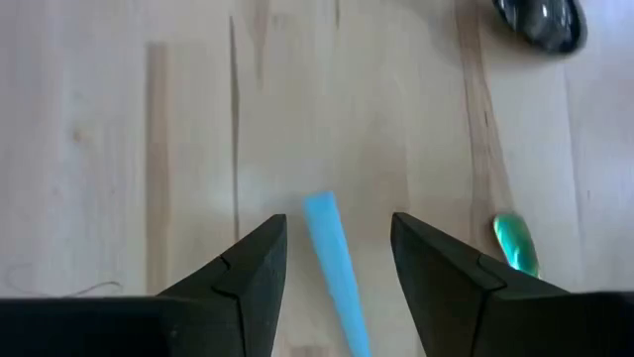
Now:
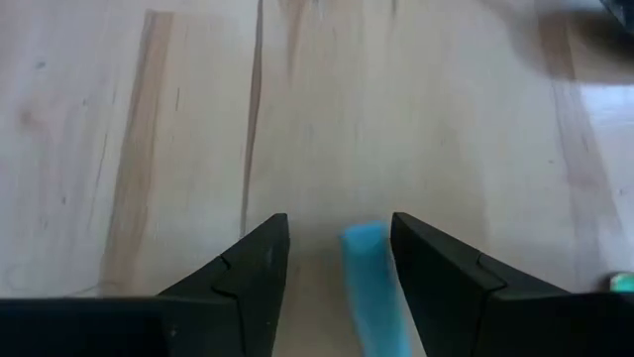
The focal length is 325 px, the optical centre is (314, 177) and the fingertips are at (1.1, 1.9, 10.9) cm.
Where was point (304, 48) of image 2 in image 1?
[269, 60]
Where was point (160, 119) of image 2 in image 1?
[169, 127]
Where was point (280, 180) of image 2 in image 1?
[260, 168]
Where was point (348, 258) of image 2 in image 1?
[311, 222]
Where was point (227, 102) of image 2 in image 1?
[214, 110]
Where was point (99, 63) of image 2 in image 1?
[118, 89]
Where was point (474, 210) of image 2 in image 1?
[399, 177]
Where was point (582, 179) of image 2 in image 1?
[482, 148]
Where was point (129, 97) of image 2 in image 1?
[144, 113]
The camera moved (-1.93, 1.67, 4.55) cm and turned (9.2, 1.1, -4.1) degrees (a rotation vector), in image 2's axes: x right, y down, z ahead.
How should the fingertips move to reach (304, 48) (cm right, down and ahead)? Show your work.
In image 1: (269, 60)
Lens distortion: small
With the camera's turn undone = (269, 60) rotated by (-9.2, -1.1, 4.1) degrees = (271, 113)
Parallax in y = 113 - 48 = 65 px
Pixels from centre = 113 - 177 = -64 px
Depth = (focal length * move down - pixels from centre * move ahead) / parallax = (325 * 1.67 - (-64) * 4.55) / 65 = (542.75 - (-291.2)) / 65 = 833.95 / 65 = 12.8 cm
Right of the camera = (x - centre x) * depth / focal length = (304 - 314) * 12.8 / 325 = -0.4 cm
Down from the camera = (y - centre y) * depth / focal length = (48 - 177) * 12.8 / 325 = -5.1 cm
Offset = (right, down, depth) - fingertips = (-0.4, -5.1, 12.8) - (1.1, 1.9, 10.9) = (-1.5, -7.0, 1.9) cm
Between the fingers? no
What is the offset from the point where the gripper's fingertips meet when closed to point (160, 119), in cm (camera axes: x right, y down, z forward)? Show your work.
In image 1: (169, 127)
Lens distortion: small
With the camera's turn undone = (169, 127) rotated by (-9.2, -1.1, 4.1) degrees = (166, 169)
Parallax in y = 169 - 119 = 50 px
Pixels from centre = 169 - 177 = -8 px
Depth = (focal length * move down - pixels from centre * move ahead) / parallax = (325 * 1.67 - (-8) * 4.55) / 50 = (542.75 - (-36.4)) / 50 = 579.15 / 50 = 11.6 cm
Right of the camera = (x - centre x) * depth / focal length = (160 - 314) * 11.6 / 325 = -5.5 cm
Down from the camera = (y - centre y) * depth / focal length = (119 - 177) * 11.6 / 325 = -2.1 cm
Offset = (right, down, depth) - fingertips = (-5.5, -2.1, 11.6) - (1.1, 1.9, 10.9) = (-6.6, -4.0, 0.7) cm
Between the fingers? no
